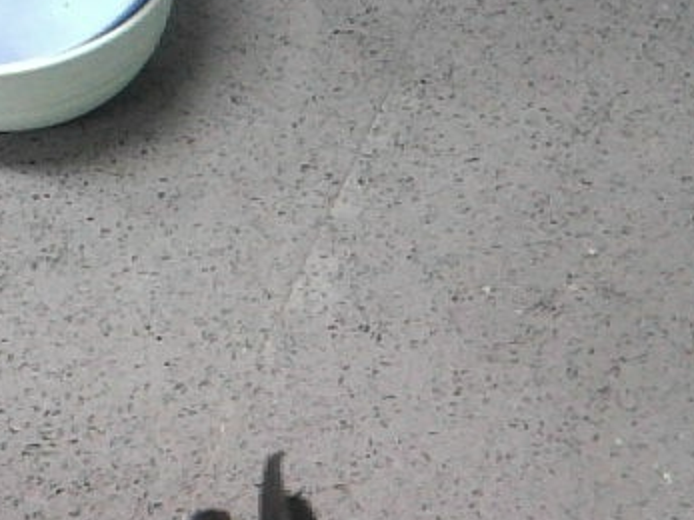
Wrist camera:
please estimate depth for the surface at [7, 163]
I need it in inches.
approximately 14.5 inches
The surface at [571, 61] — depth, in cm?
approximately 42.3 centimeters
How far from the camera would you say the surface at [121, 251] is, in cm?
approximately 34.8 centimeters
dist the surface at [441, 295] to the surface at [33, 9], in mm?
approximately 210 millimeters
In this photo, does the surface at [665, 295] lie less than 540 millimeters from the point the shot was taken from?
yes
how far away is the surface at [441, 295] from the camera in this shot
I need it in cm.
approximately 34.6 centimeters
